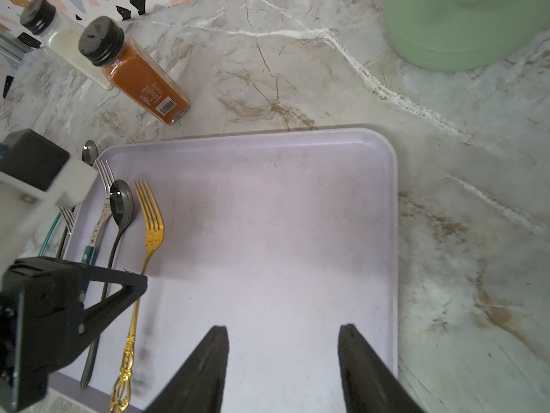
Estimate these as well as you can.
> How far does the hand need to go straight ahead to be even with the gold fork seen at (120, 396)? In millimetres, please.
Approx. 60 mm
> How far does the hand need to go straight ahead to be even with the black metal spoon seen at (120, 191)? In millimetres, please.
Approx. 185 mm
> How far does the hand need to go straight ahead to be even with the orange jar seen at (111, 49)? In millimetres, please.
Approx. 194 mm
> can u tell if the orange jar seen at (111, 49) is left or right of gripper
Left
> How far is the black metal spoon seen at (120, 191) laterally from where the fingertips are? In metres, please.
0.194 m left
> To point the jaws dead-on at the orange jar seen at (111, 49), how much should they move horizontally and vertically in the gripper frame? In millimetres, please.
167 mm left / 114 mm up
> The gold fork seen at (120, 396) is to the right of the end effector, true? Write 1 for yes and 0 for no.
0
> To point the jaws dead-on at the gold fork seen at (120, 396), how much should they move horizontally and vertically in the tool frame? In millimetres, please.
161 mm left / 168 mm down
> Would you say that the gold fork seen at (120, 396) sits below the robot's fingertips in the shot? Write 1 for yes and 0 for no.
1
